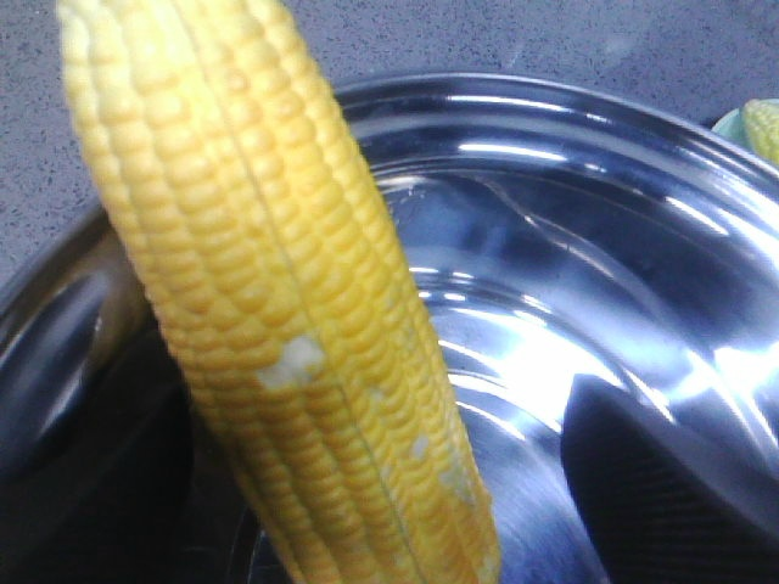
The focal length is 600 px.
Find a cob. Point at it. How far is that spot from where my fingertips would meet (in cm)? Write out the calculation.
Where the fingertips would meet: pixel (377, 414), depth ≈ 12.0 cm
Cob: pixel (241, 200), depth ≈ 8.6 cm
Ahead = object depth - fingertip depth = 8.6 - 12.0 = -3.4 cm
Right of the fingertips ≈ -2.0 cm
Down from the fingertips ≈ -3.9 cm
Total distance = sqrt(ahead^2 + right^2 + down^2) = sqrt((-3.4)^2 + (-2.0)^2 + (-3.9)^2) = 5.5 cm
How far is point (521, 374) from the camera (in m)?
0.196
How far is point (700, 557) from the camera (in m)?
0.074
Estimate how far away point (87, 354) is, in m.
0.118
